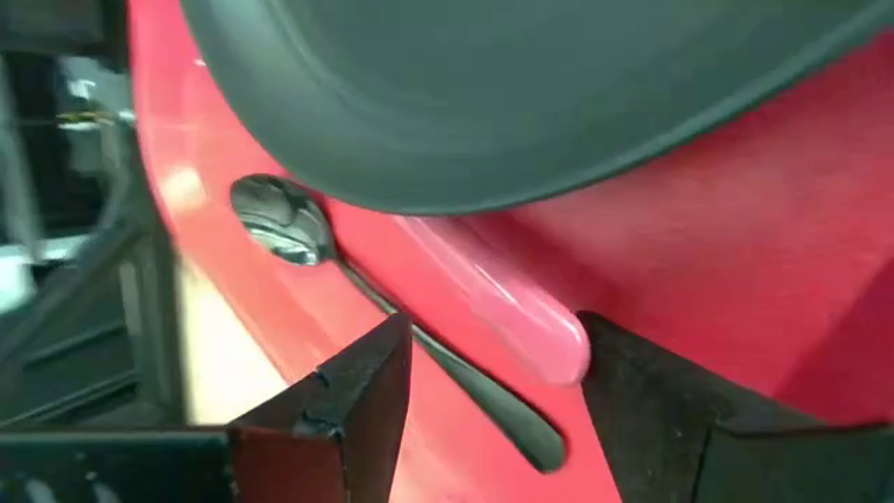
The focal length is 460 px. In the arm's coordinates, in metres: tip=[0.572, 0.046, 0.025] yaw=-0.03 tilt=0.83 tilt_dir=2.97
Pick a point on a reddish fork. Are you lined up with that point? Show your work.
Reddish fork: at (491, 302)
Going straight down, the gripper lands at: (501, 328)
Offset right in the image ≈ -0.004 m
Offset up in the image ≈ 0.005 m
Image right, in the arm's axes = (cos(yaw), sin(yaw)) = (cos(-0.03), sin(-0.03)) = (1.000, -0.030)
Image up, in the arm's axes = (-sin(yaw), cos(yaw)) = (0.030, 1.000)
Move = offset right * image right + offset up * image up = -0.004 * (1.000, -0.030) + 0.005 * (0.030, 1.000) = (-0.004, 0.005) m
Goal = tip + move = (0.572, 0.046) + (-0.004, 0.005) = (0.568, 0.051) m
Distance to move = sqrt((-0.004)^2 + 0.005^2) = 0.006 m
Lined up (within 0.02 m)? 0.006 < 0.02, so yes
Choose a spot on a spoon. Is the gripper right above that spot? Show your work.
Spoon: at (285, 225)
Going straight down, the gripper lands at: (501, 328)
Offset right in the image ≈ -0.113 m
Offset up in the image ≈ 0.009 m
Image right, in the arm's axes = (cos(yaw), sin(yaw)) = (cos(-0.03), sin(-0.03)) = (1.000, -0.030)
Image up, in the arm's axes = (-sin(yaw), cos(yaw)) = (0.030, 1.000)
Move = offset right * image right + offset up * image up = -0.113 * (1.000, -0.030) + 0.009 * (0.030, 1.000) = (-0.113, 0.012) m
Goal = tip + move = (0.572, 0.046) + (-0.113, 0.012) = (0.459, 0.058) m
Distance to move = sqrt((-0.113)^2 + 0.012^2) = 0.114 m
Lined up (within 0.02 m)? 0.114 >= 0.02, so no
